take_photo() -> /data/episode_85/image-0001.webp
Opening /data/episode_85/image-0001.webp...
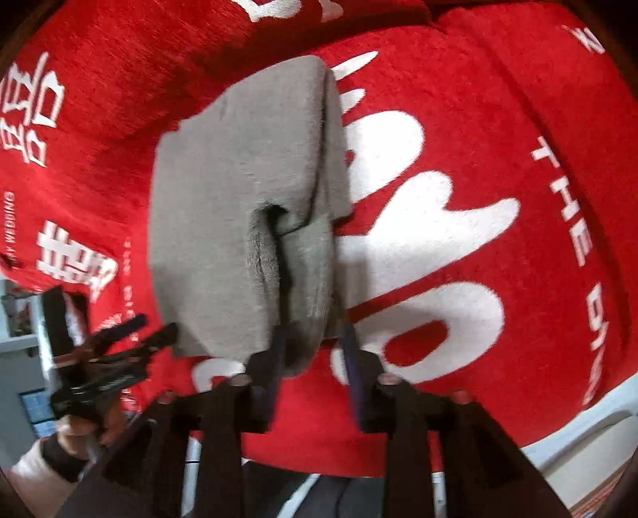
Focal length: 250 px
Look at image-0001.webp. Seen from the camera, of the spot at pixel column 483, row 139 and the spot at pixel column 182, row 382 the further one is the spot at pixel column 182, row 382.
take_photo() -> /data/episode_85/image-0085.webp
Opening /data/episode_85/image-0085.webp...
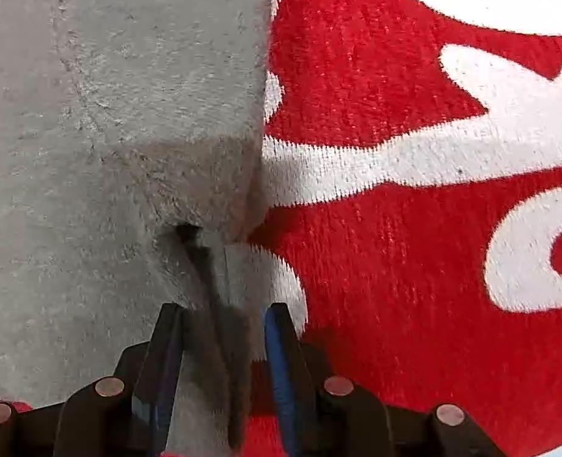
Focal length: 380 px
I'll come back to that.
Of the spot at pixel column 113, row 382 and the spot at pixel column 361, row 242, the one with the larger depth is the spot at pixel column 361, row 242.
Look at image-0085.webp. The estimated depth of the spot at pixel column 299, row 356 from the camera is 10 cm.
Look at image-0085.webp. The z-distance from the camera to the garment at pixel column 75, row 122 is 11 cm.
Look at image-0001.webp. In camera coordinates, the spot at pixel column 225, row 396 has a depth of 7 cm.
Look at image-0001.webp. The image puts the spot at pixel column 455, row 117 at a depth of 14 cm.
